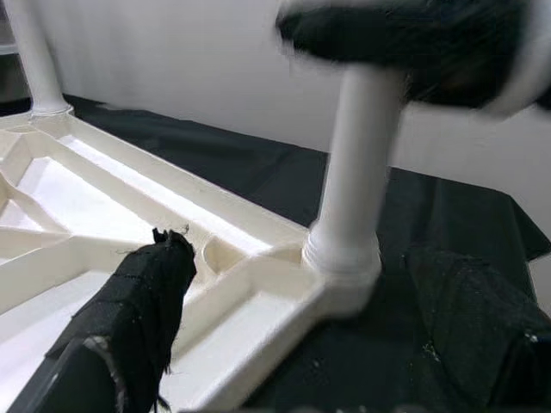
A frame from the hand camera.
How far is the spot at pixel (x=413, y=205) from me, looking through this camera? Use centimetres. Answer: 40.7 centimeters
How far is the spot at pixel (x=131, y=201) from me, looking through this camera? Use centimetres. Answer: 33.7 centimeters
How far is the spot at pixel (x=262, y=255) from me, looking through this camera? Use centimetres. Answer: 24.7 centimeters
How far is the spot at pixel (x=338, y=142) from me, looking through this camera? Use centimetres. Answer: 20.9 centimeters
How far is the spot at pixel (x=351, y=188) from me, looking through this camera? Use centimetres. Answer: 21.6 centimeters
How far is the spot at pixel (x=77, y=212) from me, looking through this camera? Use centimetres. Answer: 32.5 centimeters
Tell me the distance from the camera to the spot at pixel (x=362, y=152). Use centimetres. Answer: 20.1 centimeters
